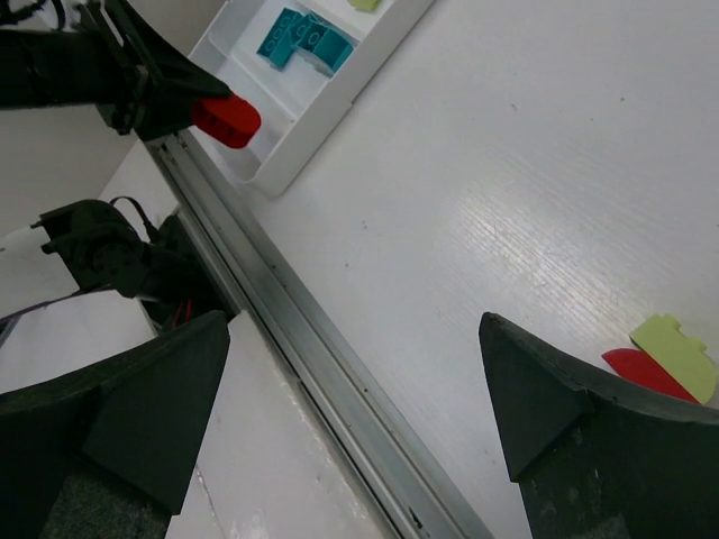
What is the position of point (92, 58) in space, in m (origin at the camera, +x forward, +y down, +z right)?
(0.348, -0.166, -0.221)

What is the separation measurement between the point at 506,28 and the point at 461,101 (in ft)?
0.239

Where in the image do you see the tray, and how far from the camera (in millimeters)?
[305, 135], 442 millimeters

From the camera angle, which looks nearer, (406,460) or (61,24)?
(406,460)

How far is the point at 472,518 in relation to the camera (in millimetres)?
297

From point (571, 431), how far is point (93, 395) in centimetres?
8.8

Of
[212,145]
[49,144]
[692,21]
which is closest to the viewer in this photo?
[692,21]

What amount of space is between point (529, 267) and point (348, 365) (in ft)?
0.562

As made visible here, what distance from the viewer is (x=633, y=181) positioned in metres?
0.293

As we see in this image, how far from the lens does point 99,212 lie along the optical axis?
42.2cm

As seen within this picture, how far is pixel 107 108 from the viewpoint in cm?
38.6

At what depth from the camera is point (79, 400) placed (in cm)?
7.6

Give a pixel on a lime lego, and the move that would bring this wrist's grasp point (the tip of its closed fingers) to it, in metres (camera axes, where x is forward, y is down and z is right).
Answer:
(676, 354), offset (0.082, 0.028, 0.169)

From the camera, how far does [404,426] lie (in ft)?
1.120

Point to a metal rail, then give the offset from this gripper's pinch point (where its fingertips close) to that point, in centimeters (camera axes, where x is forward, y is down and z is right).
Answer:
[316,372], offset (25.3, 7.8, -4.3)

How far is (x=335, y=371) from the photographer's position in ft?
1.282

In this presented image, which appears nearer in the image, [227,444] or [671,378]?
[671,378]

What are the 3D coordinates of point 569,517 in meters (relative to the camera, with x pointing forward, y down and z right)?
(0.083, 0.048, 0.038)

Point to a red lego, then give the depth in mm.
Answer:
(651, 374), 235 mm

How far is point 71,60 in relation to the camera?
1.104ft

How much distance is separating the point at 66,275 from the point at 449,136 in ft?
1.208
